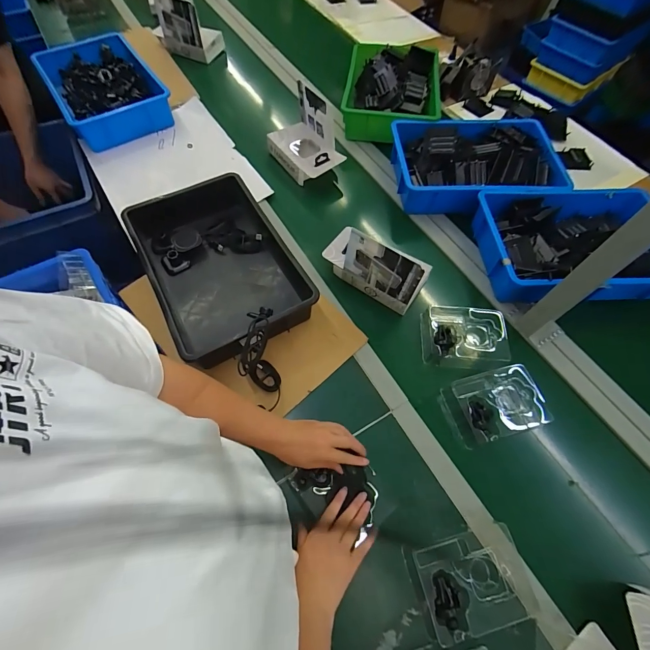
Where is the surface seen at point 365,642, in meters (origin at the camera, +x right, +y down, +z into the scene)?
(0.059, 0.460, 0.487)

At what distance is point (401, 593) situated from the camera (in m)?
0.513

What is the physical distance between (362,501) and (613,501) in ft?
1.654

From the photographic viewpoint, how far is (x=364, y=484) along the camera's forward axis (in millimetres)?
538

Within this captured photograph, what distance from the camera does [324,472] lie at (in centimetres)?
55.5

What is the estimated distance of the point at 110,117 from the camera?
0.927 m

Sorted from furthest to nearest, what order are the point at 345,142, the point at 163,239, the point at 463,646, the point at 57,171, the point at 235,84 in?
the point at 235,84, the point at 57,171, the point at 345,142, the point at 163,239, the point at 463,646

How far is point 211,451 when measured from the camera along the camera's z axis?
255mm

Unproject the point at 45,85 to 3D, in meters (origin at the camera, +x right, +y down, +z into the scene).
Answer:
(-0.822, -0.704, 0.987)

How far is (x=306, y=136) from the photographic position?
0.952 m

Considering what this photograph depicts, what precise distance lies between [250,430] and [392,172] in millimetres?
810

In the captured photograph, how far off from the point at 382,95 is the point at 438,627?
51.27 inches

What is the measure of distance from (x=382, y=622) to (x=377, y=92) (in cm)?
130.0

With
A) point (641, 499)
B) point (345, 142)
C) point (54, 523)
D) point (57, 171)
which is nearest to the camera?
point (54, 523)

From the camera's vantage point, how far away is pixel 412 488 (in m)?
0.573

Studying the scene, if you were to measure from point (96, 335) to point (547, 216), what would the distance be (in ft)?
3.005

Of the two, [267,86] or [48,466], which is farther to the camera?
[267,86]

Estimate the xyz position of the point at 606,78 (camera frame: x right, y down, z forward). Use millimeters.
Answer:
(1310, -1149, 1562)

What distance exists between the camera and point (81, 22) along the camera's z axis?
1.381 metres

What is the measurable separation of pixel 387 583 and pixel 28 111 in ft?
4.934

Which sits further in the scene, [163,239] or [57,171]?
[57,171]

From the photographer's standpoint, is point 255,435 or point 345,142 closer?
point 255,435

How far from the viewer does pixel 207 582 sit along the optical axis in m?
0.190
